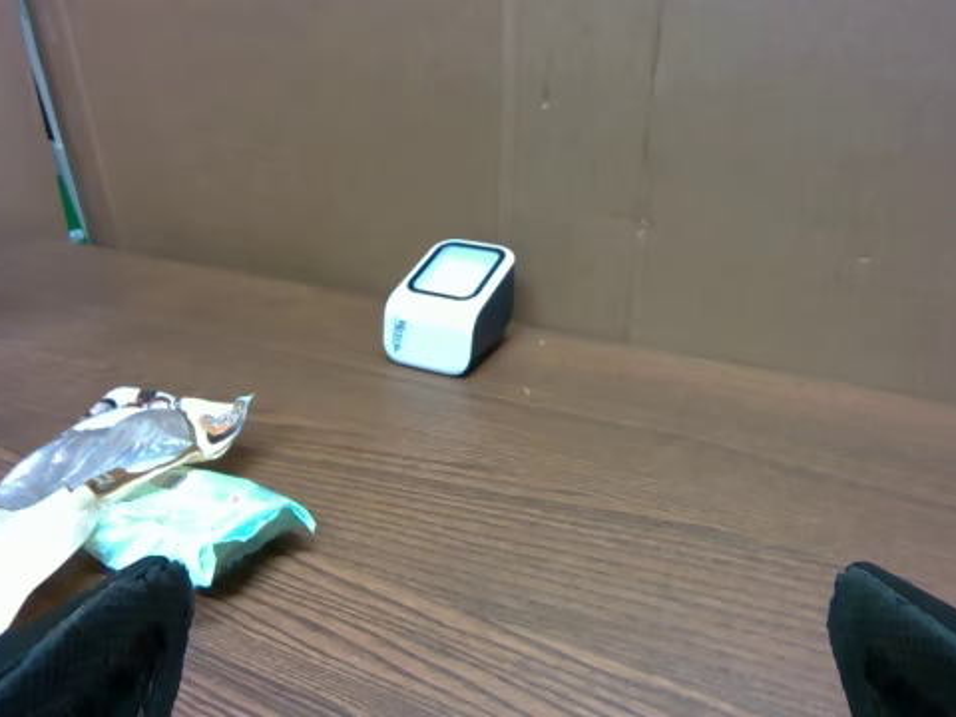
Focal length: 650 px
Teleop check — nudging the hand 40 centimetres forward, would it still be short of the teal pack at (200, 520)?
No.
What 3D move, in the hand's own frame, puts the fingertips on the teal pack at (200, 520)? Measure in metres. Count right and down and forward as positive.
(-0.174, 0.151, 0.202)
